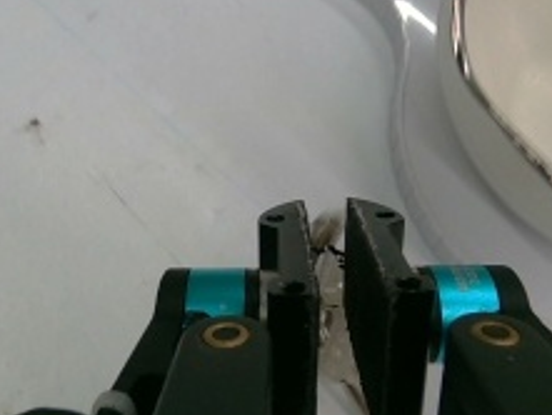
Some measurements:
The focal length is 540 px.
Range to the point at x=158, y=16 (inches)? 9.4 inches
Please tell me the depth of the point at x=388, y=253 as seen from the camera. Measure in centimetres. 8.6 centimetres
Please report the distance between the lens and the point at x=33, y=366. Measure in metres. 0.190 metres
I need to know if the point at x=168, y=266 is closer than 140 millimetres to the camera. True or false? False
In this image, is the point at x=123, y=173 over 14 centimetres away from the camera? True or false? True
